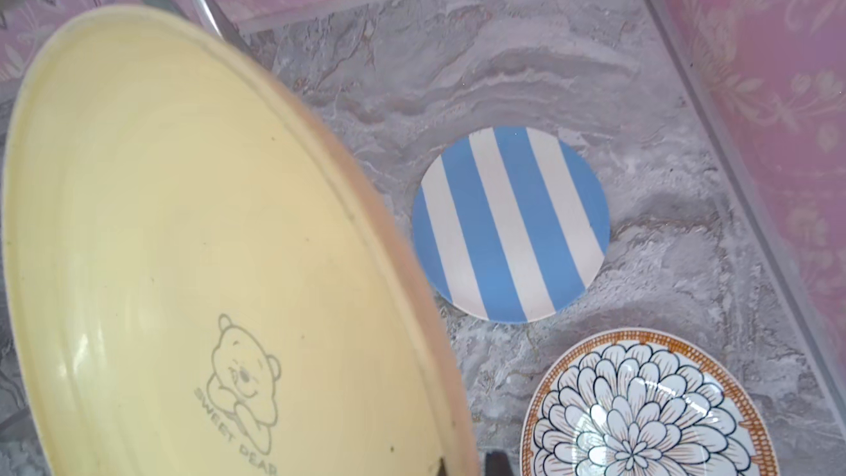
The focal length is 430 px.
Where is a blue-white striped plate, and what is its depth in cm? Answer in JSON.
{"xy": [511, 204], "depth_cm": 46.1}
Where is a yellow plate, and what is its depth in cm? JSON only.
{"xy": [242, 373], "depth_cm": 13.9}
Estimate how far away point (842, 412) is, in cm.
39.5
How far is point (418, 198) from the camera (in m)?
0.469
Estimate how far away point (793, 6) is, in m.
0.408
